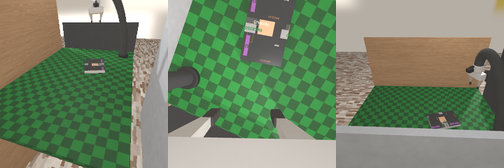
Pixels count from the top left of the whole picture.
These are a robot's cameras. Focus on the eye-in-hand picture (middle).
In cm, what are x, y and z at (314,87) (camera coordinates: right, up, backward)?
(24.4, -1.2, -40.6)

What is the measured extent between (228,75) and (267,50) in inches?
6.87

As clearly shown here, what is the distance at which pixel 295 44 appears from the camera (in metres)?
0.384

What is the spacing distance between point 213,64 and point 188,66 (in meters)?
0.105

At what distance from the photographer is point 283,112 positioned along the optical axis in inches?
16.77

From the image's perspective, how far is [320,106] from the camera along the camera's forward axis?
416 millimetres

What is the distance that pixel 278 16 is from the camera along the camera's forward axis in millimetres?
351

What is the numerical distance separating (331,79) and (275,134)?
1.035ft

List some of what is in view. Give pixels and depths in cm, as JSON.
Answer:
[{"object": "book", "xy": [267, 30], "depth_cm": 36.0}]

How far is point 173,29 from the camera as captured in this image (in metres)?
0.604

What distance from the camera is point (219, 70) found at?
0.410m

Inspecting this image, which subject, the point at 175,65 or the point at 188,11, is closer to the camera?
the point at 175,65

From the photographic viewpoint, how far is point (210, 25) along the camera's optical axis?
1.267 ft

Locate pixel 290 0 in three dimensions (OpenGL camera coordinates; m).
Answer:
(0.128, 0.276, -0.343)

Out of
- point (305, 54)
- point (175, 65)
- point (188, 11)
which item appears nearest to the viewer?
point (305, 54)

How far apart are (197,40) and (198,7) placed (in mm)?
118

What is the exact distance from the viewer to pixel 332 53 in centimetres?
38.4

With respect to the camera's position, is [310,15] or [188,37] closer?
[310,15]
